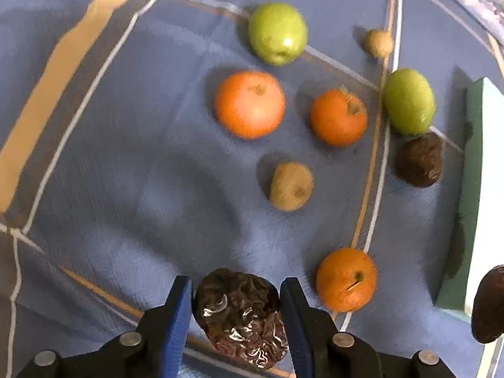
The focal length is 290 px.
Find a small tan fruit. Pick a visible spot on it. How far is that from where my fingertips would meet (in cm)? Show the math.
Where the fingertips would meet: at (231, 282), depth ≈ 13.1 cm
Small tan fruit: at (292, 184), depth ≈ 16.4 cm
Ahead = object depth − fingertip depth = 16.4 − 13.1 = 3.3 cm
Right of the fingertips ≈ 3.5 cm
Down from the fingertips ≈ -4.7 cm
Total distance = √(ahead² + right² + down²) = √(3.3² + 3.5² + (-4.7)²) = 6.7 cm
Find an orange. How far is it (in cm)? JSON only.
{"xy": [345, 281], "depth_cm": 15.2}
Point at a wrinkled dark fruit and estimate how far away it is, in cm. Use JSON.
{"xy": [237, 307], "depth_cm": 11.1}
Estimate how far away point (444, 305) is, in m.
0.17
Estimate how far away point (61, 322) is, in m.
0.15
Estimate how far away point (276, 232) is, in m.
0.18
